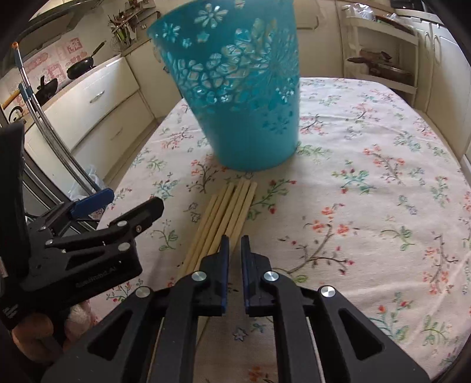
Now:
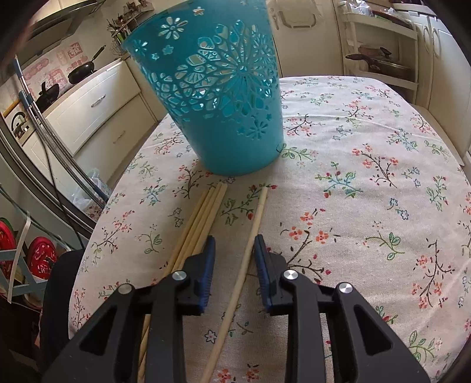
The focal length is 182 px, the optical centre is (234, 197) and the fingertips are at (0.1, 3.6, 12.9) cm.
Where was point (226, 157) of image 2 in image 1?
[247, 152]
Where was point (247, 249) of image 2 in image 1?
[273, 243]
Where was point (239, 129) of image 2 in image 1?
[263, 124]
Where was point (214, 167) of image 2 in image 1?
[230, 162]
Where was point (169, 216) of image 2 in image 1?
[184, 211]
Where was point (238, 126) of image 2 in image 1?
[263, 121]
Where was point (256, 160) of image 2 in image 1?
[275, 156]
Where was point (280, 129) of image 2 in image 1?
[297, 127]
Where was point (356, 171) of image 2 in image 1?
[368, 169]
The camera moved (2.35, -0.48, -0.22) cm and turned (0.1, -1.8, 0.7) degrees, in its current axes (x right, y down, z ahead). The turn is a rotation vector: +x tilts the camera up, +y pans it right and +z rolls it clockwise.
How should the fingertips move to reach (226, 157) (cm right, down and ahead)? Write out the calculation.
Match in image 1: (247, 152)
Lens distortion: small
Corrected for the turn = (247, 152) rotated by (-0.1, 1.8, -0.7) degrees = (252, 152)
Parallax in x = 252 - 226 = 26 px
Pixels from centre = 252 - 234 = 18 px
Depth = (focal length * move right - pixels from centre * move ahead) / parallax = (182 * 2.35 - 18 * (-0.22)) / 26 = (427.7 - (-3.96)) / 26 = 431.66 / 26 = 16.6 cm
Right of the camera = (x - centre x) * depth / focal length = (226 - 234) * 16.6 / 182 = -0.7 cm
Down from the camera = (y - centre y) * depth / focal length = (157 - 197) * 16.6 / 182 = -3.6 cm
From the fingertips = (right, down, depth) - fingertips = (-0.7, -3.6, 16.6) - (0.1, 3.6, 12.9) = (-0.8, -7.2, 3.7) cm
Would closing now pinch that exact spot? no
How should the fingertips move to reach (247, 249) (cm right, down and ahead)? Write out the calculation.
Match in image 1: (273, 243)
Lens distortion: small
Corrected for the turn = (273, 243) rotated by (-0.1, 1.8, -0.7) degrees = (280, 243)
Parallax in x = 280 - 247 = 33 px
Pixels from centre = 280 - 234 = 46 px
Depth = (focal length * move right - pixels from centre * move ahead) / parallax = (182 * 2.35 - 46 * (-0.22)) / 33 = (427.7 - (-10.12)) / 33 = 437.82 / 33 = 13.3 cm
Right of the camera = (x - centre x) * depth / focal length = (247 - 234) * 13.3 / 182 = 1.0 cm
Down from the camera = (y - centre y) * depth / focal length = (249 - 197) * 13.3 / 182 = 3.8 cm
From the fingertips = (right, down, depth) - fingertips = (1.0, 3.8, 13.3) - (0.1, 3.6, 12.9) = (0.9, 0.2, 0.4) cm
Would closing now pinch that exact spot? yes
